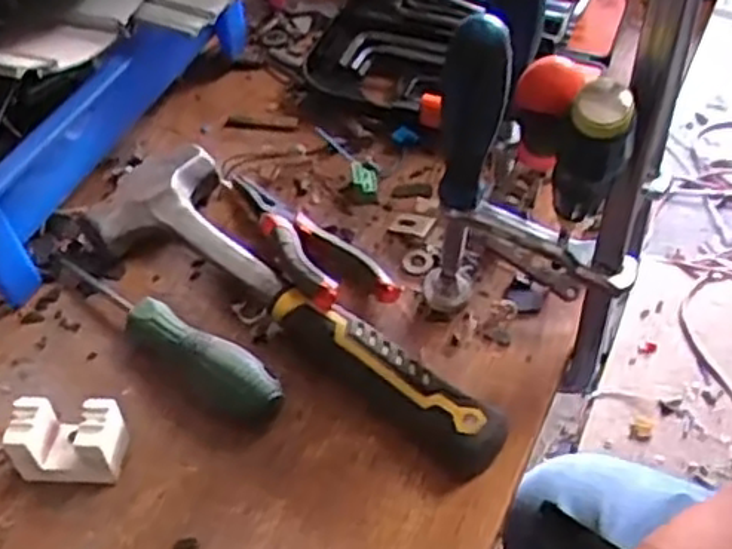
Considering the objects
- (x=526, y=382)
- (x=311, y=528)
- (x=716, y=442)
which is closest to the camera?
(x=311, y=528)

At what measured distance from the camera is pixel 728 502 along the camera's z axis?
33.8 cm

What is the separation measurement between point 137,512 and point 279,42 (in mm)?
391

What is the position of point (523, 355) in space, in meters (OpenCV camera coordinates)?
(0.092, 0.047, 0.508)

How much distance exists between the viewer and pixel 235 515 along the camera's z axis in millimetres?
450

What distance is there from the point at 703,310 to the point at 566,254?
3.041 feet

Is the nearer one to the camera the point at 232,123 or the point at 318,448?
the point at 318,448

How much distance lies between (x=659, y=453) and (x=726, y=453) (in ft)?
0.279

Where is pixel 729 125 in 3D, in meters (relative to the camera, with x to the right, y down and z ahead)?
(0.636, -0.261, 1.511)

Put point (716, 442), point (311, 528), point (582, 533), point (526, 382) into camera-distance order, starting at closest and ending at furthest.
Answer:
point (311, 528), point (526, 382), point (582, 533), point (716, 442)

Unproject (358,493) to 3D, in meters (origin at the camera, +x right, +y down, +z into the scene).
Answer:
(-0.004, 0.114, 0.457)

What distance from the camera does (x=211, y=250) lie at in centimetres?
55.3

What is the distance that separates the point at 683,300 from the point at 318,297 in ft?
3.075

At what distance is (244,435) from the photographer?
47.5 centimetres

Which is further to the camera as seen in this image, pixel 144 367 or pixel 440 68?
pixel 440 68

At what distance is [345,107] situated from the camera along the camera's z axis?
62.4cm

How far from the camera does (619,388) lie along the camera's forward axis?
1.208 metres

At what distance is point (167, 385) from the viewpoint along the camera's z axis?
1.665ft

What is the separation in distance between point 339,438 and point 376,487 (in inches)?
1.39

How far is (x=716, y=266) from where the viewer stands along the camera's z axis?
133.6cm

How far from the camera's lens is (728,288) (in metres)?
1.302

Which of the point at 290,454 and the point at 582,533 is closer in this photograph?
the point at 290,454

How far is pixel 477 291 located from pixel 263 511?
0.185m
